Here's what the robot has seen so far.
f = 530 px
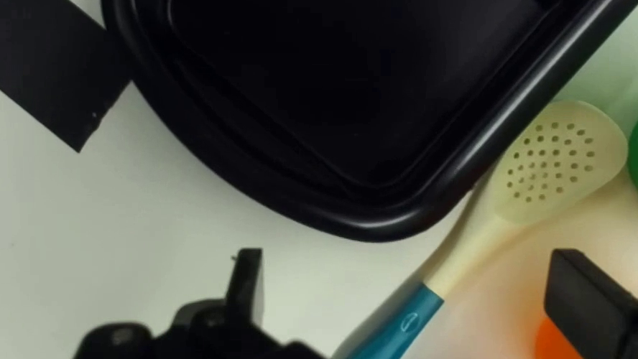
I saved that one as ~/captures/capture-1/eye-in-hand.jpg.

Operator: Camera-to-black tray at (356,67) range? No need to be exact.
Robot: 211 mm
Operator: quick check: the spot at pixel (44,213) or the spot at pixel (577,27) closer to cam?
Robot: the spot at pixel (577,27)
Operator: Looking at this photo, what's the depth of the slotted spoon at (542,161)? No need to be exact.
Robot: 213 mm
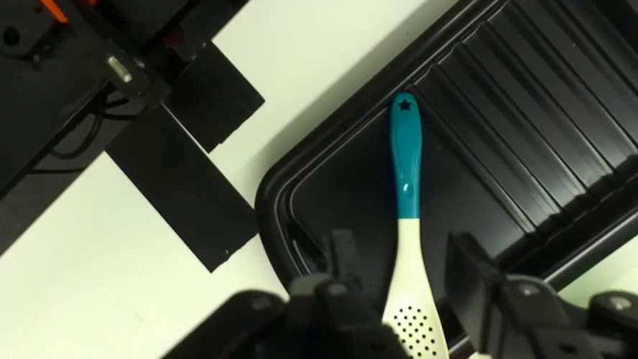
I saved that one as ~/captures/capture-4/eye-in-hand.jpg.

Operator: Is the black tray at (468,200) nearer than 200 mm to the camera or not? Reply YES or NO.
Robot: NO
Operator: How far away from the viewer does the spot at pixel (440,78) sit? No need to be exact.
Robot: 308 mm
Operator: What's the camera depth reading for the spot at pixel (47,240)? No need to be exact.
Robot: 350 mm
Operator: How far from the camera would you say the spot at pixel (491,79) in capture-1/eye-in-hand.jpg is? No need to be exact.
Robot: 205 mm
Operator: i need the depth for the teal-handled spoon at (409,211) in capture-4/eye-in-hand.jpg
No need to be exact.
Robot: 309 mm
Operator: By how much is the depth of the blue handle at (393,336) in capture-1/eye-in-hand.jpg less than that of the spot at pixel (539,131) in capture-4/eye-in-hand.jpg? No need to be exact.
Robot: 82 mm
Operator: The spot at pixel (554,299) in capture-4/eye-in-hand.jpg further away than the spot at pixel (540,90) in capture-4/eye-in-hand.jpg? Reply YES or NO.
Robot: NO
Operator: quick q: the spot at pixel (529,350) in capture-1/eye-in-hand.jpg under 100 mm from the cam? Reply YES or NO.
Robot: NO
